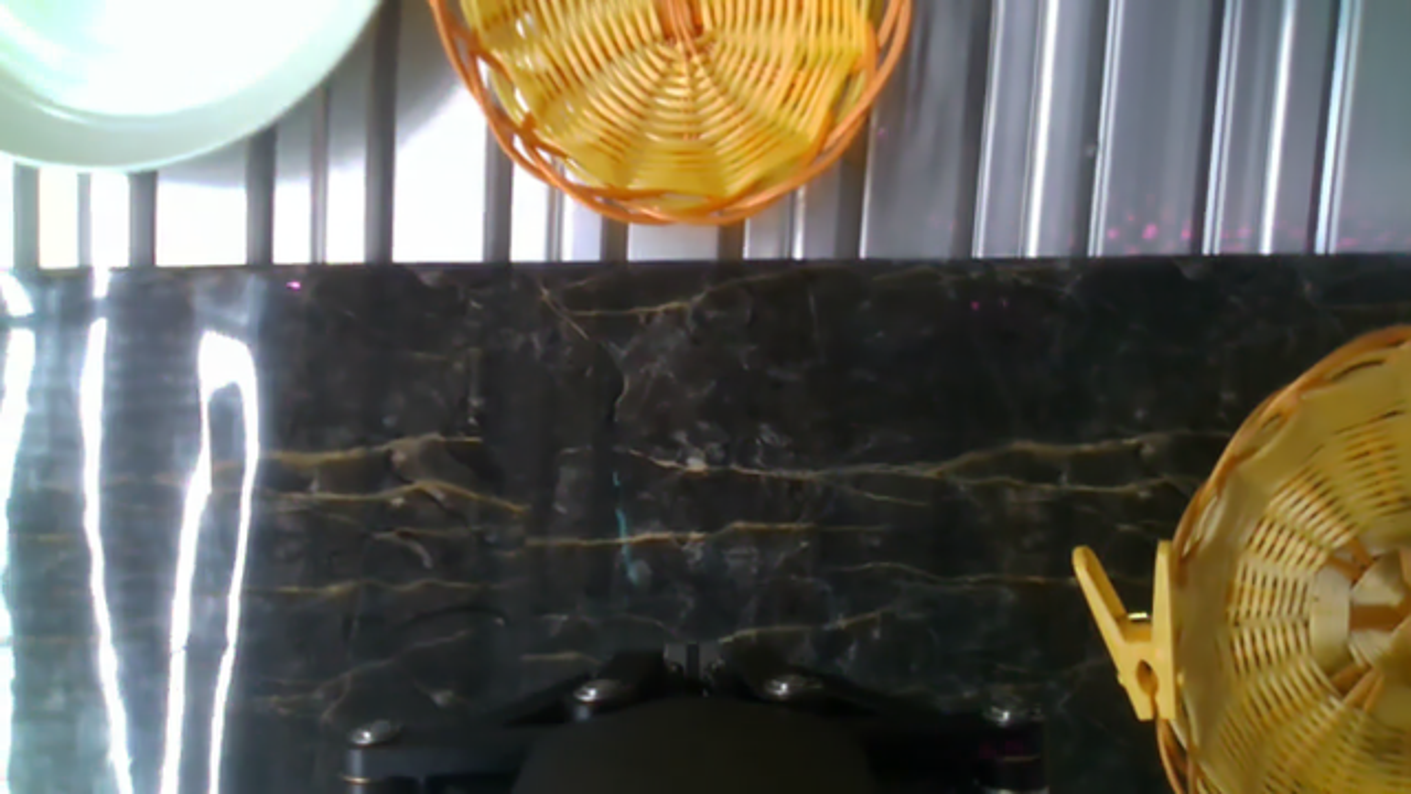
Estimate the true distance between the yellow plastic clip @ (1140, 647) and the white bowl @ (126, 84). 36 cm
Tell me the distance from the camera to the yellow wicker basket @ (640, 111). 32 cm
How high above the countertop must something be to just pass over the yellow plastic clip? 6 cm
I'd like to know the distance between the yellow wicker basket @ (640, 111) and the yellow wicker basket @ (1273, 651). 28 cm
